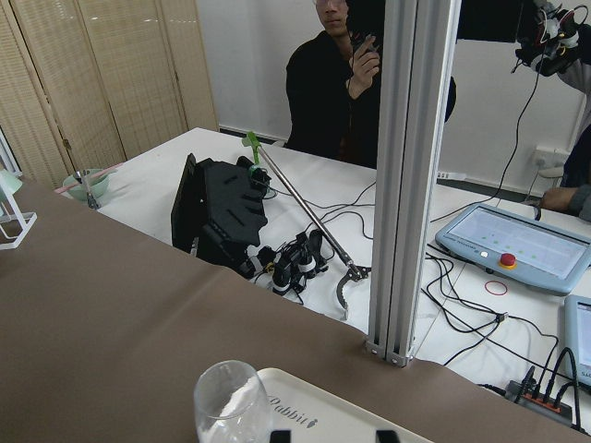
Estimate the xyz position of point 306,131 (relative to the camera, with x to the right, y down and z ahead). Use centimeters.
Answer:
(3.5, -33.2, 159.9)

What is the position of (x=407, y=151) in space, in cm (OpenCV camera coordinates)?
(12.0, -7.4, 46.0)

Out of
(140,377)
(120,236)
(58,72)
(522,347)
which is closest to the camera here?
(140,377)

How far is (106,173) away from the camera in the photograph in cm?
134.1

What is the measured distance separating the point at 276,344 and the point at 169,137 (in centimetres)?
195.7

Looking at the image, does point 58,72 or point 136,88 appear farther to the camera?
point 136,88

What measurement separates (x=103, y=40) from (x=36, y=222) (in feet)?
4.019

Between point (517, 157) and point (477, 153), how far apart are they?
206 millimetres

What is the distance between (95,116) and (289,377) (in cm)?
174.9

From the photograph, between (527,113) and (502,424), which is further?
(527,113)

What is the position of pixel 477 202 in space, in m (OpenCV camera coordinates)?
(0.477, -0.046, 1.124)

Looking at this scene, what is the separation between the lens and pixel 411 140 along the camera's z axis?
0.452 meters

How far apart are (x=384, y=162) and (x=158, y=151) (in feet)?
4.214

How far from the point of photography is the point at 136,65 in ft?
6.876

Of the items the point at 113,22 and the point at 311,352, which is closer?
the point at 311,352

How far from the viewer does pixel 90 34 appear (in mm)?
1863

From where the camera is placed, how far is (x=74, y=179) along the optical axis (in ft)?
4.252

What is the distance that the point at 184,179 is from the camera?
108.4 cm

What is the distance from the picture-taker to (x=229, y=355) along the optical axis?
68.2cm

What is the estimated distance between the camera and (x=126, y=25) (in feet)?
6.535

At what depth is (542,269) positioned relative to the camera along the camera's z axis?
2.961 ft

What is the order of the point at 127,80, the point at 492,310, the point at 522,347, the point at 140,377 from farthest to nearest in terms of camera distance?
the point at 127,80, the point at 492,310, the point at 522,347, the point at 140,377

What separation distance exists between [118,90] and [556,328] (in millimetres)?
2021
